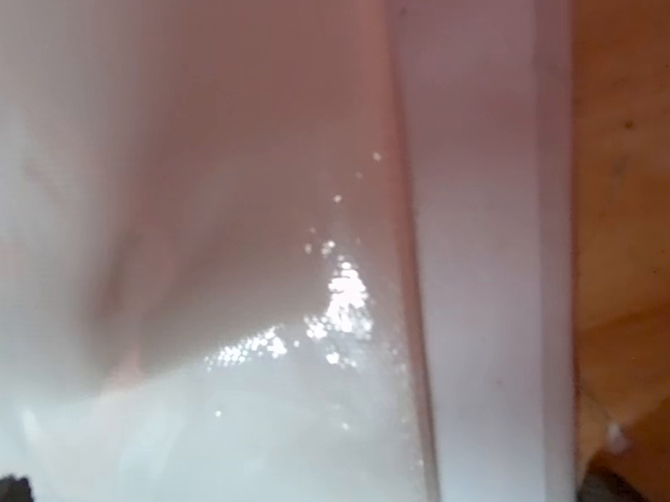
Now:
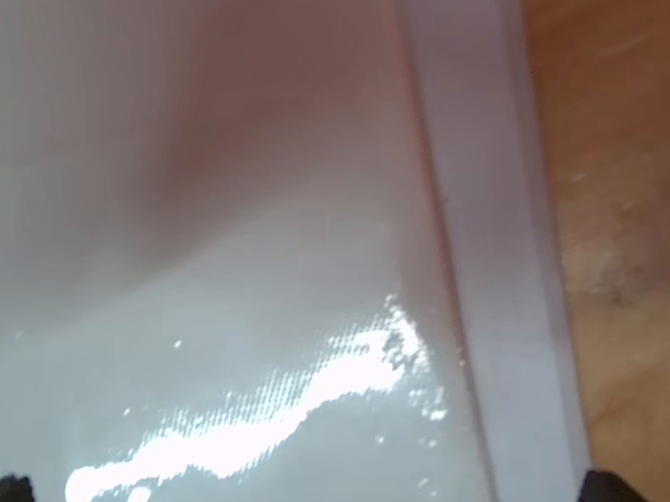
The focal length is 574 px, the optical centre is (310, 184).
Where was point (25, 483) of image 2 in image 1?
on the gripper
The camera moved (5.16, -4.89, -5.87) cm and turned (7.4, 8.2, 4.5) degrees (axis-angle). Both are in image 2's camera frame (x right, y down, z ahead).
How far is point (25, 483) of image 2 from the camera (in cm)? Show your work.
Match in image 1: it moves with the camera, so can't triangulate
Depth by eye: about 9.4 cm
